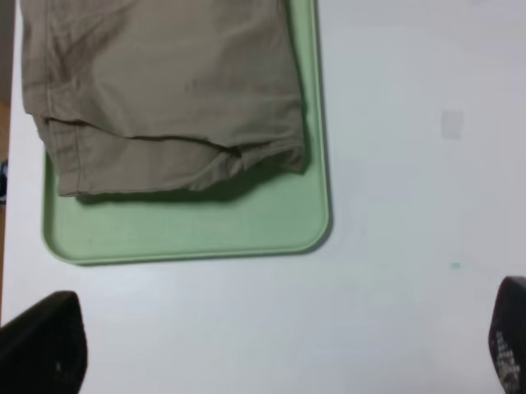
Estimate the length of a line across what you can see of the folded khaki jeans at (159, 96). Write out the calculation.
Real size ≈ 23.6 cm
Edges: (23, 98), (300, 95)
Size in the image = √((300 − 23)² + (98 − 95)²) = 277 px
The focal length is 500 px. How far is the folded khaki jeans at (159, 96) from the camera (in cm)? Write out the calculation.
Depth = focal length × real size ÷ size in the image = 500 × 23.6 ÷ 277 = 42.6 cm
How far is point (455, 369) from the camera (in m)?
0.434
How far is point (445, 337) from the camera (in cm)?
43.9
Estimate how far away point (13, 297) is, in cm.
45.6
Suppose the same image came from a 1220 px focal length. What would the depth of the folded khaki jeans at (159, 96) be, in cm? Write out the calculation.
Depth = focal length × real size ÷ size in the image = 1220 × 23.6 ÷ 277 = 103.9 cm
